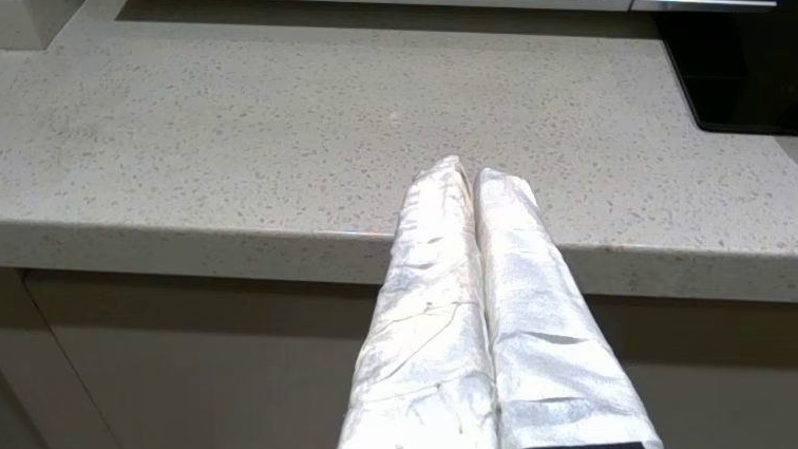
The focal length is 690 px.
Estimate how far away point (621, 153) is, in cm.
40.5
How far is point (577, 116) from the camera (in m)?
0.430
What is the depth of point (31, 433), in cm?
59.3
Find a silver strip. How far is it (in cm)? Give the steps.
Pixel: (648, 2)
Endpoints: (632, 3), (776, 3)
Size in the image = 776 − 632 = 144 px
Actual size ≈ 9.8 cm
Depth = focal length × actual size ÷ size in the image = 690 × 9.8 ÷ 144 = 47.0 cm
